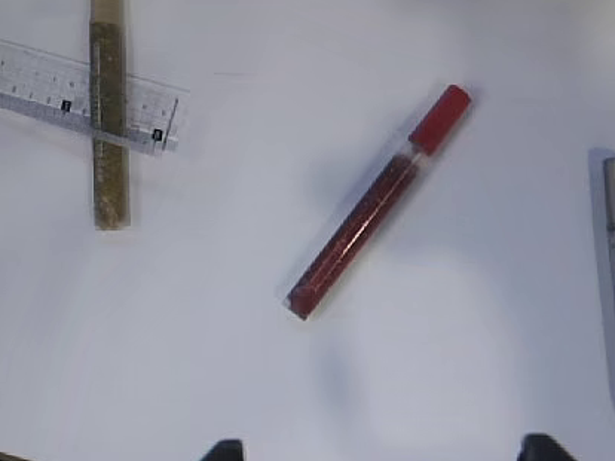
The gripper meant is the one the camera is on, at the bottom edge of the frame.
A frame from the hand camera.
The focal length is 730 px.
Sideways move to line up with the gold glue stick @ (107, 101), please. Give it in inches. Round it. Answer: Left by 5 inches.
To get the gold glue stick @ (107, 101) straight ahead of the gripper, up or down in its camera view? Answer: Up.
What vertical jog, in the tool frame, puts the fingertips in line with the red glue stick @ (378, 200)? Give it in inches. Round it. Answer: Down by 1 inch.
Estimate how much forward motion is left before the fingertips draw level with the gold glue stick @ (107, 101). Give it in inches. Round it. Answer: 10 inches.
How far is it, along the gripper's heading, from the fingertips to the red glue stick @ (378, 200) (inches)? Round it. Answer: 9 inches.
